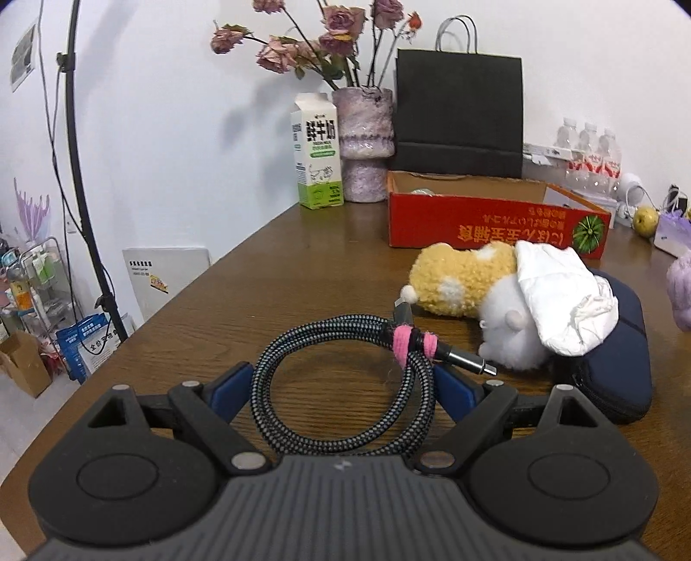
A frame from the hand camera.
Depth estimate for the spot at pixel (x=375, y=112), please. Answer in centimeters. Format: JSON
Answer:
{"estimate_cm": 55.5}
Range to the spot at pixel (x=541, y=502), in centimeters? Format: JSON
Answer:
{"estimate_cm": 4.0}
So how far away from us is the spot at pixel (x=560, y=98) in this picture, in centimeters? Format: JSON
Answer:
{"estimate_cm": 52.8}
Where along the depth axis is the spot at pixel (x=329, y=43), counting from the camera, in centimeters? Format: JSON
Answer:
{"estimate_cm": 43.5}
What distance is the spot at pixel (x=142, y=192) from the camera at, in centimeters? Format: JSON
Answer:
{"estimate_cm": 88.3}
Is it the case that the spot at pixel (x=233, y=352) lies farther from the camera than the spot at pixel (x=416, y=44)? Format: JSON
Answer:
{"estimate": false}
How far is the spot at pixel (x=416, y=44) away from the spot at pixel (x=541, y=502), in centimeters? Format: JSON
Answer:
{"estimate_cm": 79.3}
